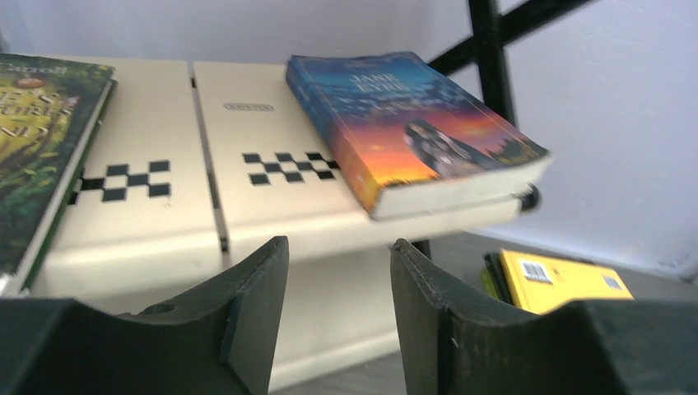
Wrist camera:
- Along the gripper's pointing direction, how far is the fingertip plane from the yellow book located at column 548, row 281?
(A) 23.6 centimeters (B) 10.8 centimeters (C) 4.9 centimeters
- (B) 10.8 centimeters
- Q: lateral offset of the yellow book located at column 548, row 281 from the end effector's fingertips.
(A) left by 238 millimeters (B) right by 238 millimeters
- (B) right by 238 millimeters
